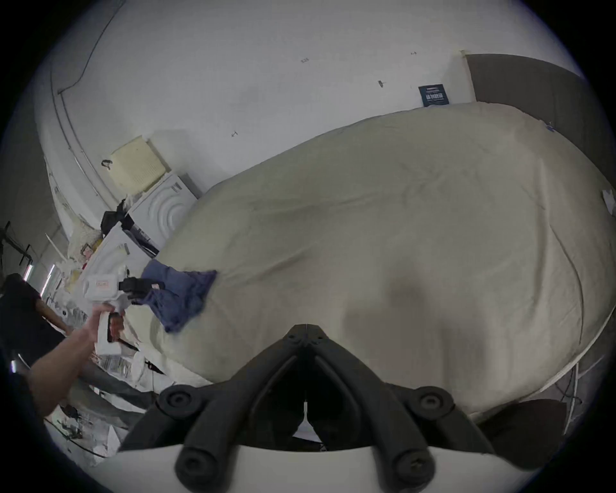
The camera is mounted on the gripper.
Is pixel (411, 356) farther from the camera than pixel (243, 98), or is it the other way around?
Pixel (243, 98).
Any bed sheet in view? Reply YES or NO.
YES.
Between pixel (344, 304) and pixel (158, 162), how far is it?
180.7 cm.
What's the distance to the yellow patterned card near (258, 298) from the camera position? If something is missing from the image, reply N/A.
N/A
